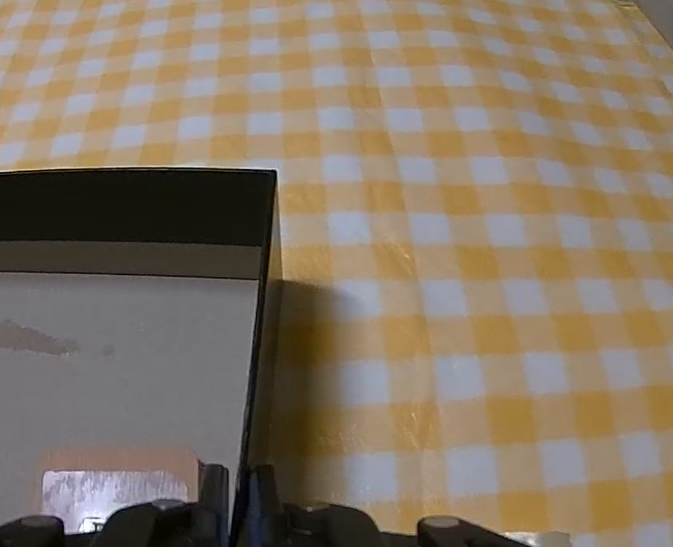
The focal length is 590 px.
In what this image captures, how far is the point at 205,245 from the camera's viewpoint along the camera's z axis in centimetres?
24.2

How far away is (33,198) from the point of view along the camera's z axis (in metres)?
0.205

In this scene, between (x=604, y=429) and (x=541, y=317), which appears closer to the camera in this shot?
(x=604, y=429)

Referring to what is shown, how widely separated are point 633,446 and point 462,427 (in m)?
0.080

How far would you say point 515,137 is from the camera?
32.9 cm

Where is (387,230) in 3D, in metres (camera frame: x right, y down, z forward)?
(0.025, -0.021, 0.285)

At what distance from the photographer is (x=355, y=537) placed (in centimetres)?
8.5

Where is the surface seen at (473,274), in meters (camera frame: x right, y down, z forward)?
(0.064, 0.000, 0.272)

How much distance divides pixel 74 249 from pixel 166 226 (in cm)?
5.9

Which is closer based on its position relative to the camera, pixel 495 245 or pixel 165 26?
pixel 495 245

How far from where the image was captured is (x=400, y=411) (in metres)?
0.232

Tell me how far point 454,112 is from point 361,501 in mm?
227

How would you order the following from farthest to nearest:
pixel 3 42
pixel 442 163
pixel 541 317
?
pixel 3 42, pixel 442 163, pixel 541 317

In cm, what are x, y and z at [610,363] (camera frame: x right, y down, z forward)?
(12.6, 3.7, 24.9)

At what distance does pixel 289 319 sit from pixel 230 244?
0.156ft

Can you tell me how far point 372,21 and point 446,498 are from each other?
1.024 feet

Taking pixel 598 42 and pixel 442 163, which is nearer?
pixel 442 163

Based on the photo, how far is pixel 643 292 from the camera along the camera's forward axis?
0.274 metres

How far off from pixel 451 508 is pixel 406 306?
0.090 m

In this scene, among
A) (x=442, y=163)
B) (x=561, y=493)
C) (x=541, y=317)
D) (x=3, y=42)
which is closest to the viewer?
(x=561, y=493)

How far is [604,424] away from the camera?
0.760 feet

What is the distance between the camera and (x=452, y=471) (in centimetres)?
21.8

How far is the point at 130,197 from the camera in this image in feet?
0.672
